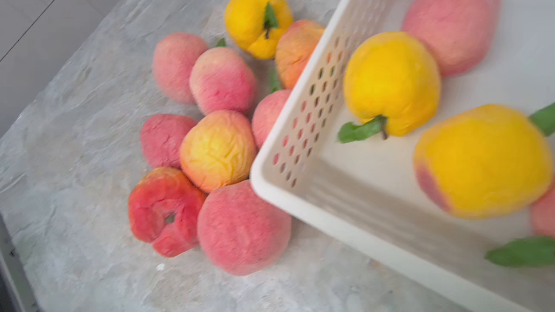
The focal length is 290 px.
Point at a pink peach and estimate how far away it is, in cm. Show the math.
Position in the image: (243, 228)
Opposite edges: (206, 201), (276, 261)
Apparent size = sqrt((276 - 206)**2 + (261 - 201)**2) = 92 px
True size ~ 6.9 cm
Distance from the camera = focal length * true size / apparent size = 290 * 6.9 / 92 = 21.8 cm
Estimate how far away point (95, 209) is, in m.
0.354
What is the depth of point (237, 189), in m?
0.221
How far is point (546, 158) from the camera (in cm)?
16.4
